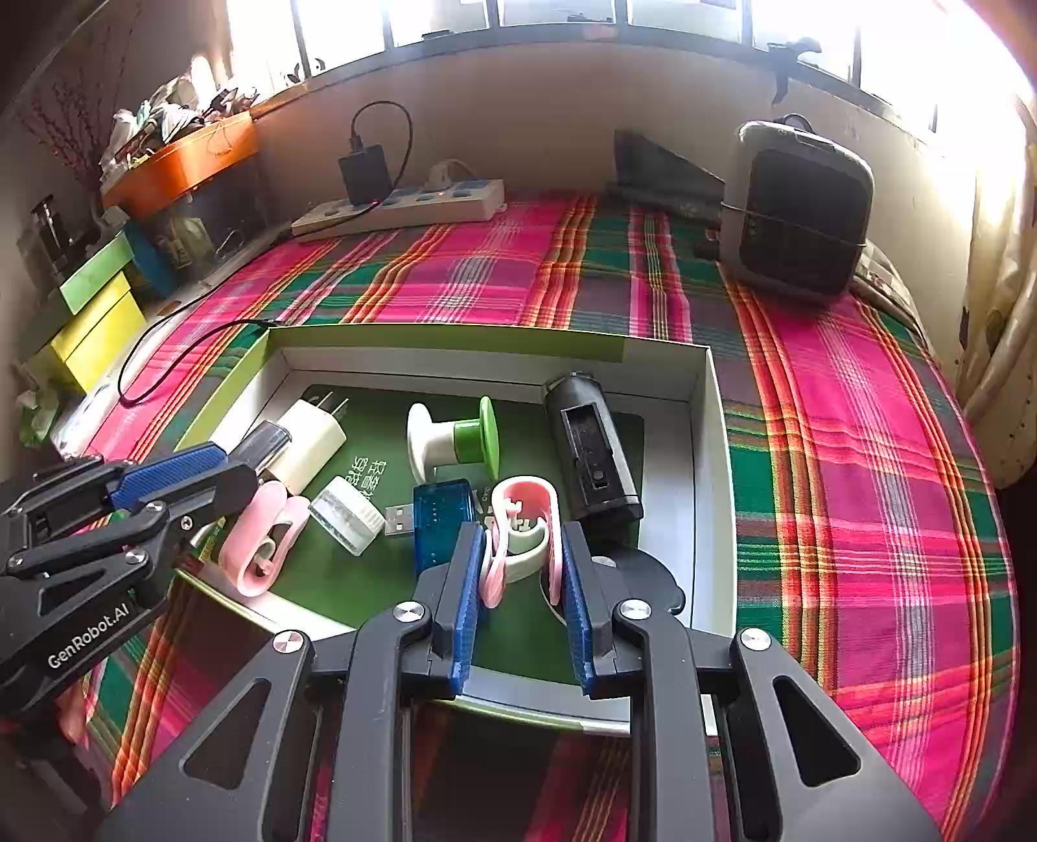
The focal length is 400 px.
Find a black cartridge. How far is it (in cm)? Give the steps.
Position in the image: (594, 454)
Edges: (560, 460), (620, 442)
Size in pixels = √((620 - 560)² + (460 - 442)²) = 63 px
True size ≈ 2.4 cm
Distance = focal length · true size / size in pixels = 400 · 2.4 / 63 = 15.2 cm
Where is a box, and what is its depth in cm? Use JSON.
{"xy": [707, 415], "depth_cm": 14.6}
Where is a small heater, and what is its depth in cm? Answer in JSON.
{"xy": [798, 208], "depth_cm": 18.8}
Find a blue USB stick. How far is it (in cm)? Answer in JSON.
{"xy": [441, 519], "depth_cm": 13.8}
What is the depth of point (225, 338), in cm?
27.2
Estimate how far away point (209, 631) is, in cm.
12.4
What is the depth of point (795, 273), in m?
0.222
